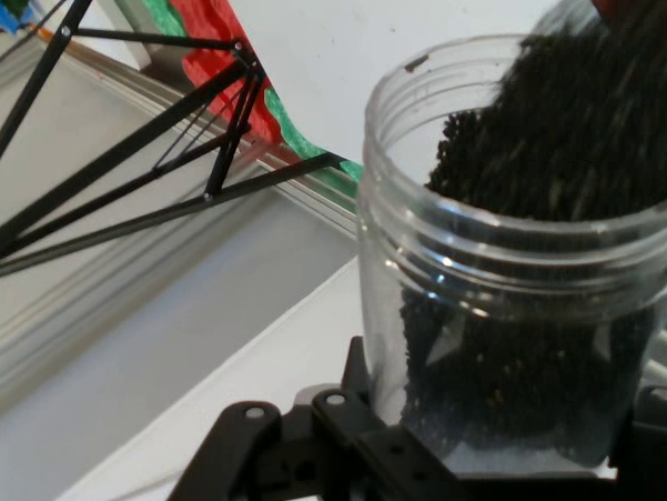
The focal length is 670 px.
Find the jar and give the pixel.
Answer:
[519,272]

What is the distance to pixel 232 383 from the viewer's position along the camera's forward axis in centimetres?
81.0

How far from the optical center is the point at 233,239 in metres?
1.046

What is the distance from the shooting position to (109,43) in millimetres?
1231

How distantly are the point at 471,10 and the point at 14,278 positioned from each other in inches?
36.72

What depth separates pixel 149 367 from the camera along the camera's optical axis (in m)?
0.891

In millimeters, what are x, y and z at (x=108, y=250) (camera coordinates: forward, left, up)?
(1029, 342, 0)

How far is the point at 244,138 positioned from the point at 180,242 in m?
0.208

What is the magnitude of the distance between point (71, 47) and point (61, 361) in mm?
1296

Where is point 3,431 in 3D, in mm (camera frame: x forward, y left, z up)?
(902, 435, -240)

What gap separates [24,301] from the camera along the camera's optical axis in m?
1.030

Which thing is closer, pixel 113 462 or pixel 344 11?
pixel 344 11

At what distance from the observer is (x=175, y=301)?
977mm

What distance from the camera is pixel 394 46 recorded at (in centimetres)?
47.7

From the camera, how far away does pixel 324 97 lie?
2.075 ft

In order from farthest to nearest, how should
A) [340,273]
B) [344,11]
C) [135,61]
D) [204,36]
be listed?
[135,61] → [204,36] → [340,273] → [344,11]

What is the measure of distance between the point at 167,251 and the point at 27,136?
0.898 meters

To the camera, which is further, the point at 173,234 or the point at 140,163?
the point at 140,163
